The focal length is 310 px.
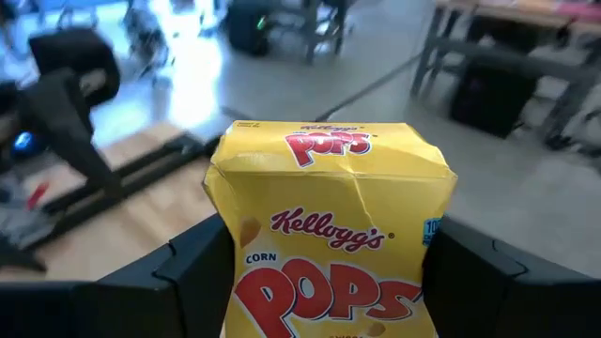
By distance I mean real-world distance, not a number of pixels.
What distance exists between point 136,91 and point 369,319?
3.04 meters

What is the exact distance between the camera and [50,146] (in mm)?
176

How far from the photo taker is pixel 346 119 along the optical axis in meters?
2.47

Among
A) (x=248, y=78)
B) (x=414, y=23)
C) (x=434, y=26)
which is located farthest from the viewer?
(x=414, y=23)

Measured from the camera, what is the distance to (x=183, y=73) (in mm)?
2985

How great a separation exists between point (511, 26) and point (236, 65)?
2454 mm

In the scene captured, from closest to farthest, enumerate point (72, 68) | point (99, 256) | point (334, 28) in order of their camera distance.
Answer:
point (72, 68) < point (99, 256) < point (334, 28)

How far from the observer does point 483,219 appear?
1.71m

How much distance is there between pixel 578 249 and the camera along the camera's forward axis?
1.57 m

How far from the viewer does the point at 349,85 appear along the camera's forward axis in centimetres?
295.3

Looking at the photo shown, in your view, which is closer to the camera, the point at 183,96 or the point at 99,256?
the point at 99,256

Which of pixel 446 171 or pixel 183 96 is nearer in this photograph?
pixel 446 171

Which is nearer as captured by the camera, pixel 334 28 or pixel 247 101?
pixel 247 101

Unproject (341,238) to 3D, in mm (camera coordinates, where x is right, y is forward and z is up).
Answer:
(12, 84, -20)

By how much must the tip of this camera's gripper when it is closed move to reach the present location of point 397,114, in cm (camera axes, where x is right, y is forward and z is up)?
(82.5, 247.5, 46.3)

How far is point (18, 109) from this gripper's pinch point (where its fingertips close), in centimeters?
19.7

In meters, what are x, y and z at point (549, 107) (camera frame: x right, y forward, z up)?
(2.140, 2.573, 0.502)

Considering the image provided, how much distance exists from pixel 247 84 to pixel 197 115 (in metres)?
0.69

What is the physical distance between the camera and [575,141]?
232.0 centimetres

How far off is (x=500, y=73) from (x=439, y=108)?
1.918ft

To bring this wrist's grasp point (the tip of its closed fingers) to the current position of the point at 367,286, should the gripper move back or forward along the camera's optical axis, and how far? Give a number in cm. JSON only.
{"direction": "back", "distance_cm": 2.1}

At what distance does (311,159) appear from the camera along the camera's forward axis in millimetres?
83

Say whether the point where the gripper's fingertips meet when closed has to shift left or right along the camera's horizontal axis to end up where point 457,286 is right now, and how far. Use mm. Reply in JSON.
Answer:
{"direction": "right", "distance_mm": 28}

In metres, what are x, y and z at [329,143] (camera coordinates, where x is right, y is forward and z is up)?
(0.008, 0.086, 0.007)

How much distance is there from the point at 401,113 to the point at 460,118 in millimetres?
469

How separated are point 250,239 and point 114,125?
8.463ft

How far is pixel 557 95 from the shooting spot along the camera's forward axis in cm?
247.0
